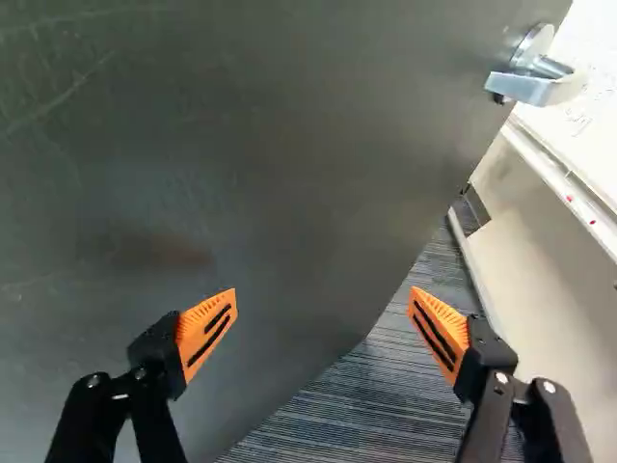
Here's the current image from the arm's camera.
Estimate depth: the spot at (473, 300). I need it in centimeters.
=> ~121.1 centimeters
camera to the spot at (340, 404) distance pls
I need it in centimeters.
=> ~87.0 centimeters
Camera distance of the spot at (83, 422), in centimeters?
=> ~8.3 centimeters
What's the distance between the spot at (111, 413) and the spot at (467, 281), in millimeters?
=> ~1525 millimeters
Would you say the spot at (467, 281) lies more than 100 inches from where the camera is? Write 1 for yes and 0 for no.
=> 0
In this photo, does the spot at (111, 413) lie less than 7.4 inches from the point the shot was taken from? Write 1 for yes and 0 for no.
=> 1
